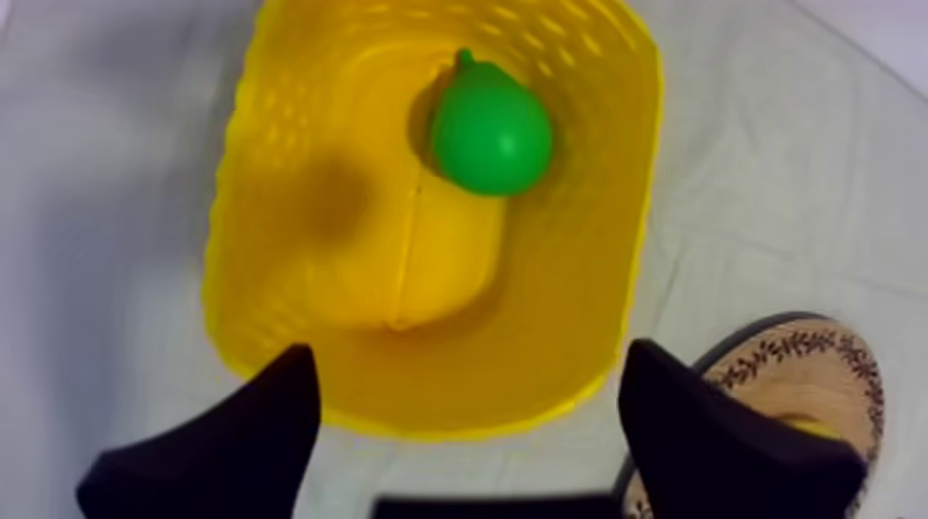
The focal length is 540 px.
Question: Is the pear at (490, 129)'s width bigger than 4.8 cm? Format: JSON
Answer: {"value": true}

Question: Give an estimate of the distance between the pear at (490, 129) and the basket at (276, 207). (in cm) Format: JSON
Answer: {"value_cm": 11.8}

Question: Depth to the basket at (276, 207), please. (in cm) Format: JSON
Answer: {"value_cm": 26.7}

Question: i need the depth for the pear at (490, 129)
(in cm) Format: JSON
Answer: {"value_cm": 26.3}

